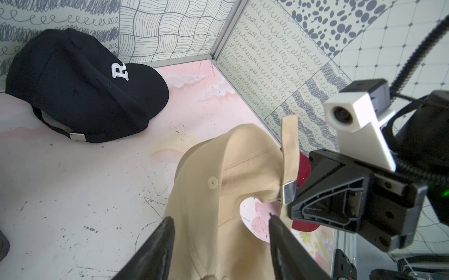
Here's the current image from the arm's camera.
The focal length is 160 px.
The approach-axis offset between the TCP and the silver metal buckle @ (289, 188) is 4.9 cm.
To center on the silver metal buckle @ (289, 188), the arm must translate right.
